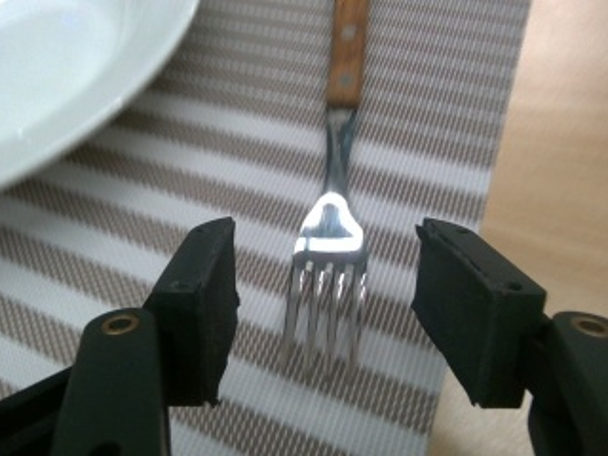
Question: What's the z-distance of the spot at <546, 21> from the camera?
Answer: 17.7 centimetres

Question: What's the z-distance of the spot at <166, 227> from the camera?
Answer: 14.8 centimetres

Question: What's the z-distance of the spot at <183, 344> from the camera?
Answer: 6.9 centimetres

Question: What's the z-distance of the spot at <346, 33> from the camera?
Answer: 17.3 centimetres

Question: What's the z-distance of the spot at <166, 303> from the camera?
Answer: 6.8 centimetres

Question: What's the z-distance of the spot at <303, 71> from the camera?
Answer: 17.7 centimetres

